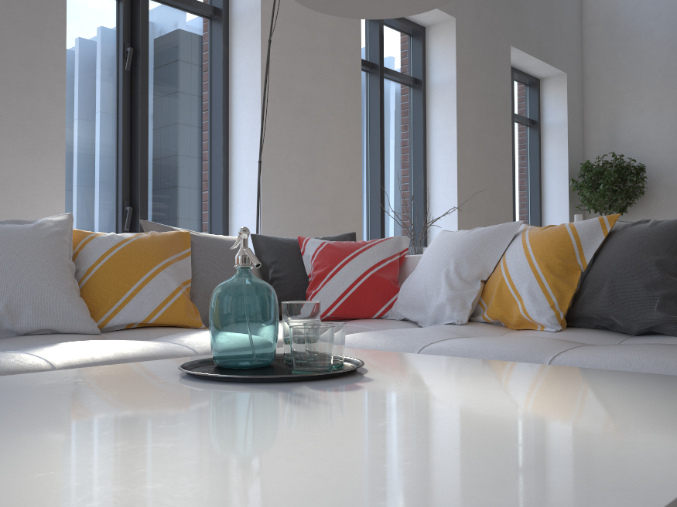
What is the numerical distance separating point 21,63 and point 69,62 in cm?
69

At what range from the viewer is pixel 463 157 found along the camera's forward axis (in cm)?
629

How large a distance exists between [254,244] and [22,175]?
3.91 feet

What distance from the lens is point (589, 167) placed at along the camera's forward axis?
7639mm

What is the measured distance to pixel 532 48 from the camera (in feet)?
24.0

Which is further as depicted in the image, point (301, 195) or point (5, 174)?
point (301, 195)

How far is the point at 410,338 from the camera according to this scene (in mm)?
2120

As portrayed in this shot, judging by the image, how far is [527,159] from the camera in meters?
8.13

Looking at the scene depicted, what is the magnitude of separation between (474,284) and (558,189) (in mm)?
5799

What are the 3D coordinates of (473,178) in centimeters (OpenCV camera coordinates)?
(126, -71, 639)

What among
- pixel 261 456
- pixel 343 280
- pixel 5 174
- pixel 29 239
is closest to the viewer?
pixel 261 456

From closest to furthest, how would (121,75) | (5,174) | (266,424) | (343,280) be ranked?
(266,424)
(343,280)
(5,174)
(121,75)

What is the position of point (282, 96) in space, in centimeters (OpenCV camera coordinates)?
(-38, -106, 468)

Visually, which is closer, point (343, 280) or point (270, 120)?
point (343, 280)

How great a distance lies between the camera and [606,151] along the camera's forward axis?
802cm

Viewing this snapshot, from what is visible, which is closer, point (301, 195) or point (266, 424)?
point (266, 424)

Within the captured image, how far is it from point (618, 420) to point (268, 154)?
3.98 metres

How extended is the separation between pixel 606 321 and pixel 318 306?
129 cm

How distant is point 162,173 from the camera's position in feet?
14.9

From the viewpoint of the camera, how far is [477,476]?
0.56 metres

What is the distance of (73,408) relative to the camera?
2.91 feet

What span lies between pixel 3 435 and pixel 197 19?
4.46 meters

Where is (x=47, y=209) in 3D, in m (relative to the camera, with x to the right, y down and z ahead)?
(-1.46, -0.22, 3.51)
